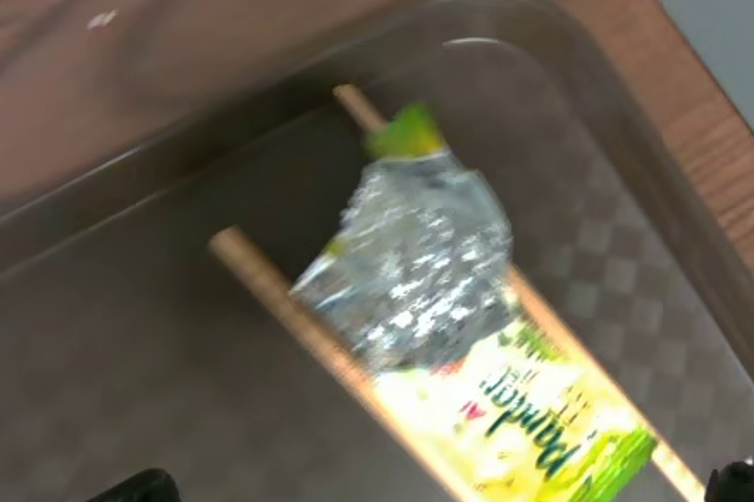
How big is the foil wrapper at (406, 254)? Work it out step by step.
Physical span ≈ 6.2 cm
Edges: (351, 200), (488, 334)
Apparent span = sqrt((488 - 351)^2 + (334 - 200)^2) = 192 px
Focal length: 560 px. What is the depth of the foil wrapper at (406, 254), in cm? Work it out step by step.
Distance from the camera = focal length * physical span / apparent span = 560 * 6.2 / 192 = 18.1 cm
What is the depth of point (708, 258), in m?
0.215
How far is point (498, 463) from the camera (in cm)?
19.0
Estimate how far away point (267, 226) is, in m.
0.203
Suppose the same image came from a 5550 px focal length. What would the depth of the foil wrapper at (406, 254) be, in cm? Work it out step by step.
Distance from the camera = focal length * physical span / apparent span = 5550 * 6.2 / 192 = 179.2 cm
